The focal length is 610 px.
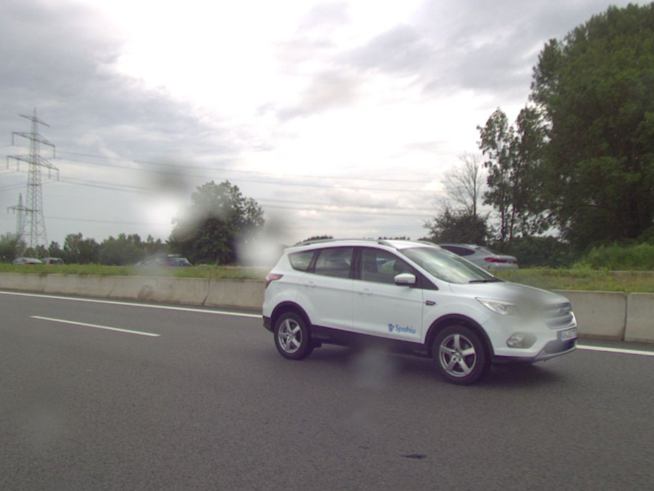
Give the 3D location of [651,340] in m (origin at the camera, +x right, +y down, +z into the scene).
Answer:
(5.27, 1.51, 10.05)

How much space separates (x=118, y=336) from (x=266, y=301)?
14.0 ft

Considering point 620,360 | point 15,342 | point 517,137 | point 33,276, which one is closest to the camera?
point 620,360

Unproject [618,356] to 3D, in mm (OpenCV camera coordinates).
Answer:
(4189, 1559, 8888)

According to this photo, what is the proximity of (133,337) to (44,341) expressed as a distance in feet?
5.12

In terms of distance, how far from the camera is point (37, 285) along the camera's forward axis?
27551mm

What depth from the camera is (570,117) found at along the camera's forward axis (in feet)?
215

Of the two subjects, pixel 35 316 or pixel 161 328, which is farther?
pixel 35 316

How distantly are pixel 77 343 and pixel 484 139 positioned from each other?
57.4 m

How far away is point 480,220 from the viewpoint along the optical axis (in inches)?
2712

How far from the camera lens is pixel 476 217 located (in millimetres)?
69310

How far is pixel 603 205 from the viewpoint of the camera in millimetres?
74438

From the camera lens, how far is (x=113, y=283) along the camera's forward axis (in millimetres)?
22786

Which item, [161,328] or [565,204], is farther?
[565,204]

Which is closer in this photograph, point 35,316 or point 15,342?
point 15,342

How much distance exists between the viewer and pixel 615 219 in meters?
70.2

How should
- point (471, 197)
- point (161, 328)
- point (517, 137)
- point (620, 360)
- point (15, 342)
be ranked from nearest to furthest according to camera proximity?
point (620, 360) < point (15, 342) < point (161, 328) < point (517, 137) < point (471, 197)

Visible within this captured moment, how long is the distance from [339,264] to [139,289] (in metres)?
13.3

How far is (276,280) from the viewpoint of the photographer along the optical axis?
8.93m

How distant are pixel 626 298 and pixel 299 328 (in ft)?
19.0

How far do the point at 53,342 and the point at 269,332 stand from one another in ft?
14.9

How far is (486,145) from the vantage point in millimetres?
63591

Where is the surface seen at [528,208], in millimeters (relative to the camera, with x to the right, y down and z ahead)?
(20913, -3807, 64157)
